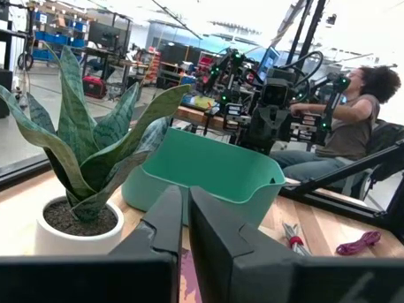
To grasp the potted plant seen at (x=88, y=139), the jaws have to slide left.
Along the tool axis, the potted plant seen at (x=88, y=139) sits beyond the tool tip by 18.1 cm.
